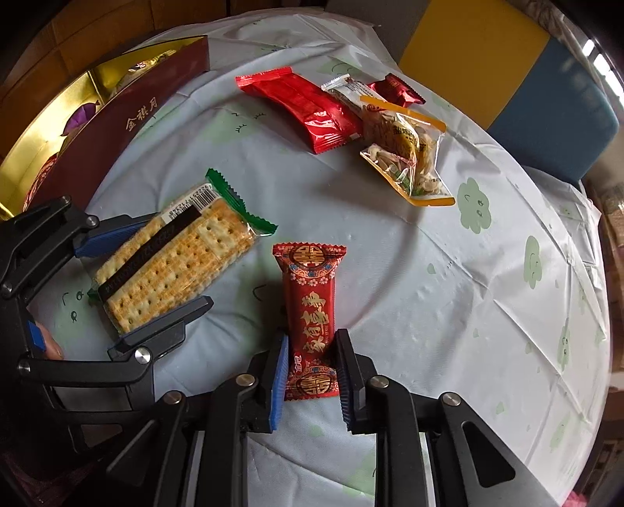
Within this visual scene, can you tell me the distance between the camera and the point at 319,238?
14.3 centimetres

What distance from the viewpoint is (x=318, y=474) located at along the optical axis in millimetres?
98

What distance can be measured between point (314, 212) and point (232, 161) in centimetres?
7.0

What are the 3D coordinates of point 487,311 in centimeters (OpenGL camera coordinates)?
(13.7, -3.0, -14.7)

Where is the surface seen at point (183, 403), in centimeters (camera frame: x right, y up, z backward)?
(-4.3, -4.4, -6.4)

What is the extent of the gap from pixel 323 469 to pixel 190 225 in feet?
0.495

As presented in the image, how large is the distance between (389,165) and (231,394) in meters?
0.155

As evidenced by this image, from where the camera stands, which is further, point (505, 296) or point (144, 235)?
point (505, 296)

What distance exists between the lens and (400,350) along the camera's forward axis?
129mm

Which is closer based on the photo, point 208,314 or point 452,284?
point 208,314

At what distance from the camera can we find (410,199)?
5.88 inches

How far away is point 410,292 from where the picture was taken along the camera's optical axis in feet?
0.463

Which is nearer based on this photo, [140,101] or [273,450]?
[273,450]

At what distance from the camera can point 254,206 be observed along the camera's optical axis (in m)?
0.142

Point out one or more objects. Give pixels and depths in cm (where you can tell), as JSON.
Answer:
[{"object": "clear nut bags", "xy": [406, 156]}, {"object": "red candy wrapper", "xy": [310, 316], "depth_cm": 11.2}]

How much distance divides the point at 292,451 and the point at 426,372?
0.091 m

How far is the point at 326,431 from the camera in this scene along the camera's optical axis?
0.355 feet

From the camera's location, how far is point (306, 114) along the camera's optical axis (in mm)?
156
